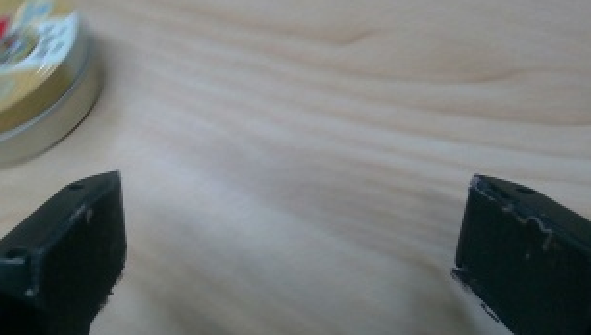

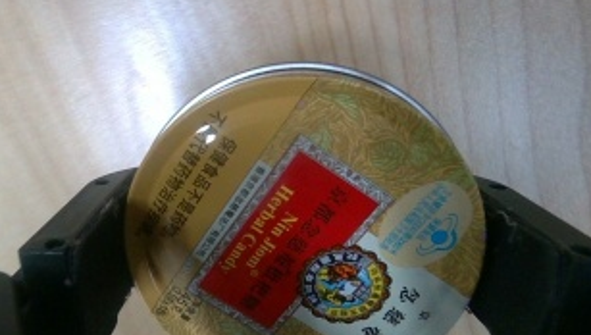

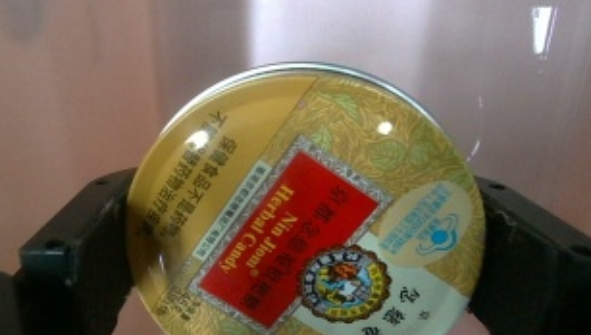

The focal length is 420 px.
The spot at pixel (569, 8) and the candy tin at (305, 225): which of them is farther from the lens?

The spot at pixel (569, 8)

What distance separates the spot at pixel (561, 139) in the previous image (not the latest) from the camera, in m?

0.121 metres

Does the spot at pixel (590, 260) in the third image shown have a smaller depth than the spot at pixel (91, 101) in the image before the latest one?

Yes

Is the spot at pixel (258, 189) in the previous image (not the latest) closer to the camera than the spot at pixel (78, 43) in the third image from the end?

Yes

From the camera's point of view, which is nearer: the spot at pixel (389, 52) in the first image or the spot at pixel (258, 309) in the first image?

The spot at pixel (258, 309) in the first image

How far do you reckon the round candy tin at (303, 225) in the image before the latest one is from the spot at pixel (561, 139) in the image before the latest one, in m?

0.085 metres

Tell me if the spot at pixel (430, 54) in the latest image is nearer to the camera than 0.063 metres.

No

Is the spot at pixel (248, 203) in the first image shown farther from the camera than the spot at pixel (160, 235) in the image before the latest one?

Yes

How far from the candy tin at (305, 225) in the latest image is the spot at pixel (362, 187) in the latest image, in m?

0.013 metres

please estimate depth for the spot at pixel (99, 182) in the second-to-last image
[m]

0.088 metres

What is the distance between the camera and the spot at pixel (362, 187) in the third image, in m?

0.077 metres

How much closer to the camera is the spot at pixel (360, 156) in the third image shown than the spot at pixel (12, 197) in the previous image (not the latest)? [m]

0.052 metres

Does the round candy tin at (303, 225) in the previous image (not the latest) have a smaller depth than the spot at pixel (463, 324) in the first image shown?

Yes

